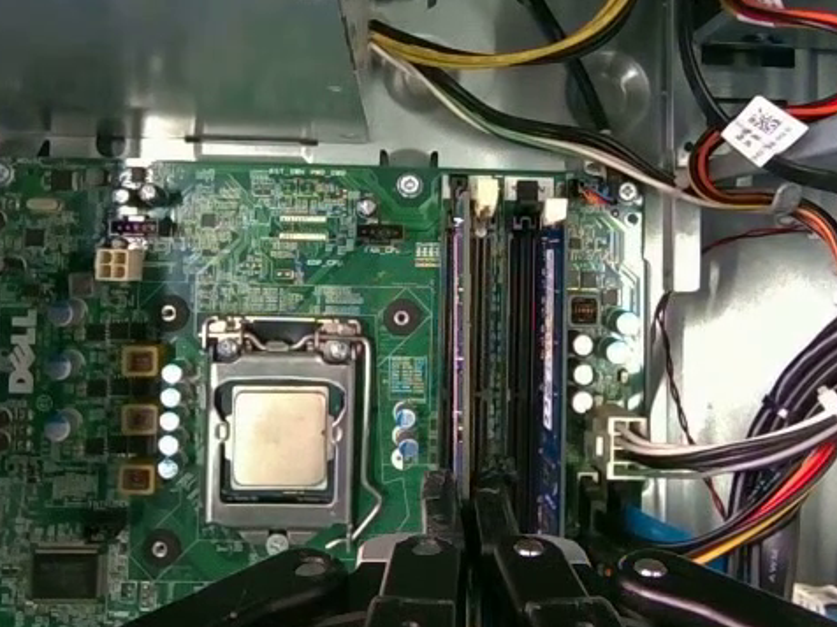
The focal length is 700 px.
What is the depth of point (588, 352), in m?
0.22
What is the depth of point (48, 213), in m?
0.23
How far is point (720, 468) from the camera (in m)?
0.18
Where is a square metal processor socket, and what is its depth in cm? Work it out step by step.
Pixel: (280, 424)
Edge pixels: (280, 387), (280, 489)
Apparent size = 489 − 387 = 102 px
True size ≈ 3.2 cm
Distance from the camera = focal length × true size / apparent size = 700 × 3.2 / 102 = 22.0 cm
